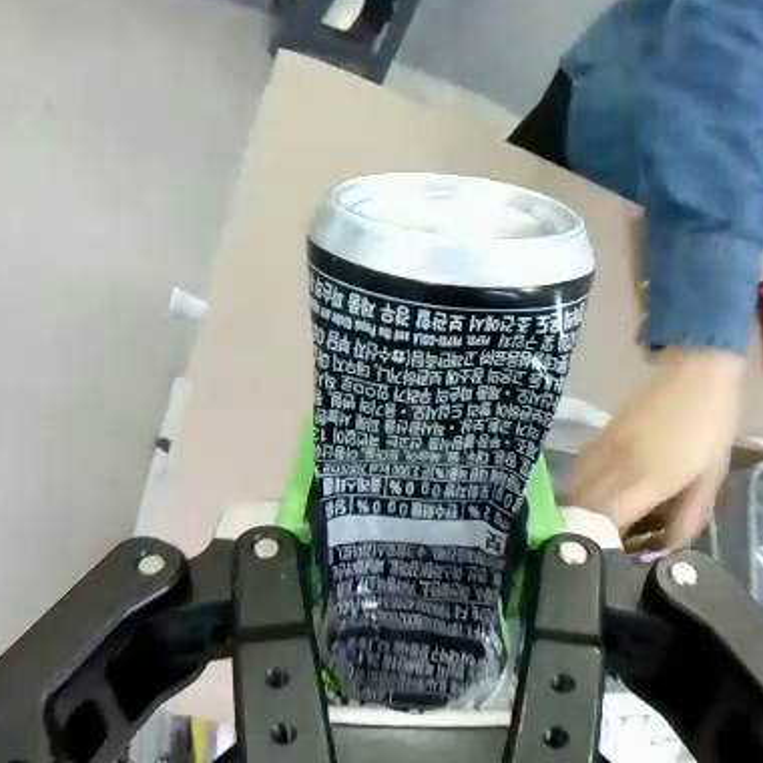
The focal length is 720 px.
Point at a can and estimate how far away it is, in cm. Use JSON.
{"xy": [448, 282], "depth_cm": 9.3}
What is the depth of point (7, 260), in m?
1.354
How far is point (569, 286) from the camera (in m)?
0.096
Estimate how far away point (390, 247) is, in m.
0.094
